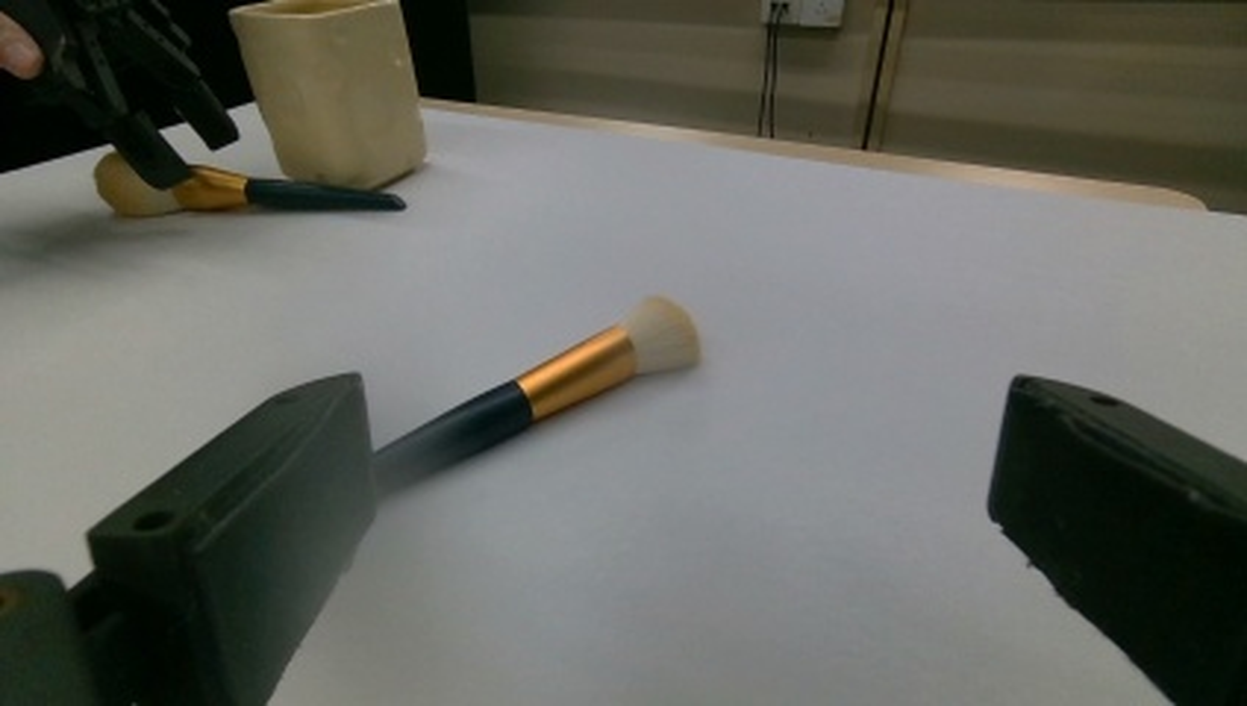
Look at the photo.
Seen from the camera, does reaching the gold ferrule at pixel column 595, row 366 from its right put the hand between the cup at pixel column 327, row 51 and the gold ferrule at pixel column 595, row 366?

no

To move the view from the makeup brush at pixel column 648, row 345 over to the cup at pixel column 327, row 51, should the frame pan right or left?

left

To focus on the cup at pixel column 327, row 51 instead of the gold ferrule at pixel column 595, row 366, should a photographer set the lens nearer or farther?

farther

Reading the image from its top edge downward, does the makeup brush at pixel column 648, row 345 come after the cup at pixel column 327, row 51?

yes

